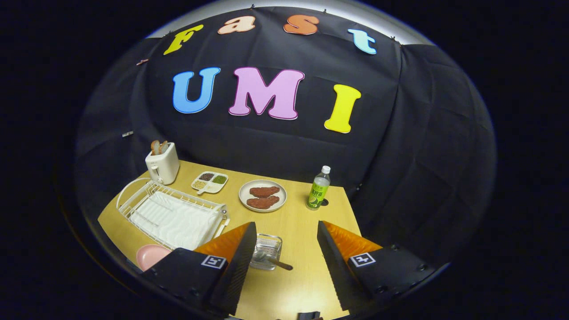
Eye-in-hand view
camera depth of the dish rack @ <171, 213> ... 38.1cm
depth diff the small divided dish @ <210, 182> - the wooden worktop @ <302, 222> ... 10.1cm
the small divided dish @ <210, 182> ↔ the wooden worktop @ <302, 222> distance ... 45.1cm
distance camera to the green drink bottle @ <318, 189> ... 52.2cm
the surface at <246, 212> distance from viewpoint ... 50.3cm
camera range to the surface at <323, 94> ... 61.9cm
